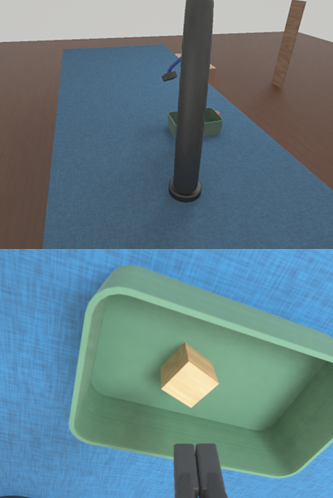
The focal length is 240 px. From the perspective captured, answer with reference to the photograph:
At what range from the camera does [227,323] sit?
120mm

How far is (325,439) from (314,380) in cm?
5.0

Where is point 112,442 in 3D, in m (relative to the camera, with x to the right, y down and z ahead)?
(-0.039, 0.050, 0.170)

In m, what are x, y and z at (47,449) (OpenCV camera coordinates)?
(-0.124, 0.080, 0.250)

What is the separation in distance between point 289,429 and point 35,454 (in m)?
0.255

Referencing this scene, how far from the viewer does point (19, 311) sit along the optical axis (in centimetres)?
16.9

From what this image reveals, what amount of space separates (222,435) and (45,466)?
7.81 inches

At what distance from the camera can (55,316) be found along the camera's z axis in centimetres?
17.1

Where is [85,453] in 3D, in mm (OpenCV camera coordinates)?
(-86, 86, 255)

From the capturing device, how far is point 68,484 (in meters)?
0.286

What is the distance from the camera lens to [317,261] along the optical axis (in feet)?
0.510

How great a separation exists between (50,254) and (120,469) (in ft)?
0.728

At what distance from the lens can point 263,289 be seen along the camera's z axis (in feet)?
0.539

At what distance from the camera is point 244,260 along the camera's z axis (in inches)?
6.07

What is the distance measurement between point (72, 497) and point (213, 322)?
0.295m

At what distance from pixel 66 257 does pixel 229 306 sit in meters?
0.105

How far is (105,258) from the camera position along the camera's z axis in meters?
0.152

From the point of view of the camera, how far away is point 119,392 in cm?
20.7
